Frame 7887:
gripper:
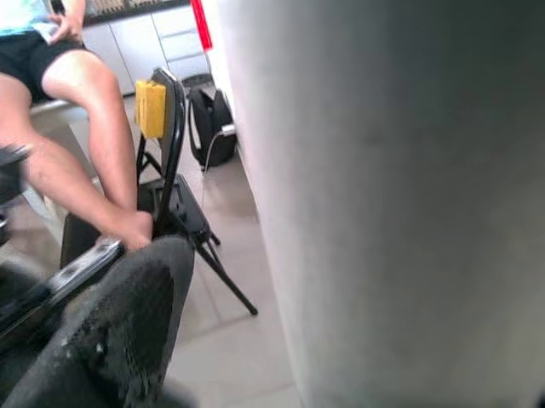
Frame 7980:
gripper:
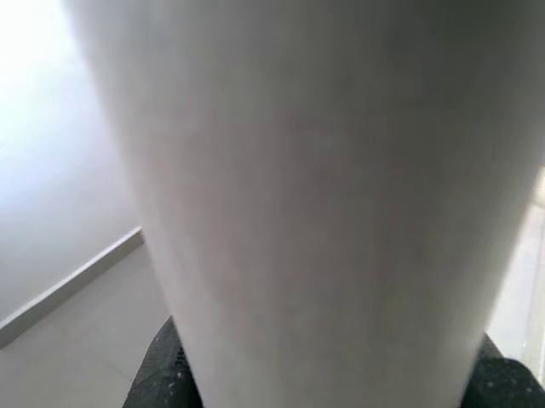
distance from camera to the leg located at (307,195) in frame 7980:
2 inches.
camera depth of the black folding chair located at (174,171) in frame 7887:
34 inches.
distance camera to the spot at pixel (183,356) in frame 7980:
3 inches.
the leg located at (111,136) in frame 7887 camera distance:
33 inches.
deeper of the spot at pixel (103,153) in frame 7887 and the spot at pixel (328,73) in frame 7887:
The spot at pixel (103,153) in frame 7887.
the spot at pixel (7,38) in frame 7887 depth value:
35 inches.
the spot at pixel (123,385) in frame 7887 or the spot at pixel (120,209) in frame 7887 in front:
The spot at pixel (123,385) in frame 7887.
